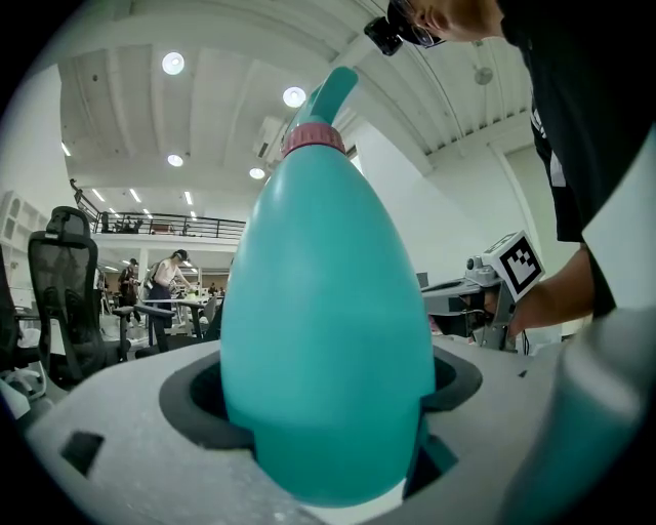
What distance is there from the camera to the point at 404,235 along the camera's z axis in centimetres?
168.1

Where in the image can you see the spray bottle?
[322, 329]
